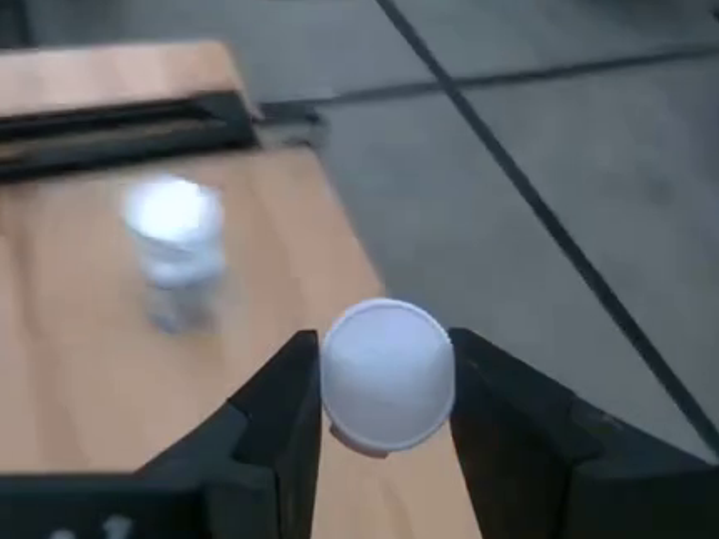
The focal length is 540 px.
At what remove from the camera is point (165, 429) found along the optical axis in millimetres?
275

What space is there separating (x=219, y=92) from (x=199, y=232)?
39.7 cm

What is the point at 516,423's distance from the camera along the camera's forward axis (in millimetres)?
72

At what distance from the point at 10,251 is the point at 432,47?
6.045 feet

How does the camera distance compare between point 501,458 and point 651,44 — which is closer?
point 501,458

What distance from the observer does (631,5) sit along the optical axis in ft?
8.525

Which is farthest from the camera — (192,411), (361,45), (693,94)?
(693,94)

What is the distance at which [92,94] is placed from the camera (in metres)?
0.572

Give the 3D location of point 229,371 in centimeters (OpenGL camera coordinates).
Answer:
(-7.3, -5.7, -29.9)

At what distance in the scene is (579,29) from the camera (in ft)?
7.699

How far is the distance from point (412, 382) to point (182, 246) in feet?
0.584

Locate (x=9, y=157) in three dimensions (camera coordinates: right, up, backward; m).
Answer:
(-0.329, 0.105, -0.488)

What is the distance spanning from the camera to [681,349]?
1443mm

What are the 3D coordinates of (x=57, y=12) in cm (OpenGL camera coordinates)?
(-96.1, 81.7, -166.0)

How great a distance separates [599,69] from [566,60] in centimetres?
13.1

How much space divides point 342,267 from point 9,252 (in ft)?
1.019

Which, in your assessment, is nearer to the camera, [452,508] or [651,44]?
[452,508]

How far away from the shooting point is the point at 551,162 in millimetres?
1759

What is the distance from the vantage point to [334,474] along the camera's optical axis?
285 millimetres

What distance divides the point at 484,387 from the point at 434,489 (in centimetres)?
23.7

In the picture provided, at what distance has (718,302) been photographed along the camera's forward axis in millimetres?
1569

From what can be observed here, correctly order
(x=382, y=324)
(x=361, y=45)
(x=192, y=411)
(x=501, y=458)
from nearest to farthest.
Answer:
(x=501, y=458), (x=382, y=324), (x=192, y=411), (x=361, y=45)

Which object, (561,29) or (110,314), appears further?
(561,29)
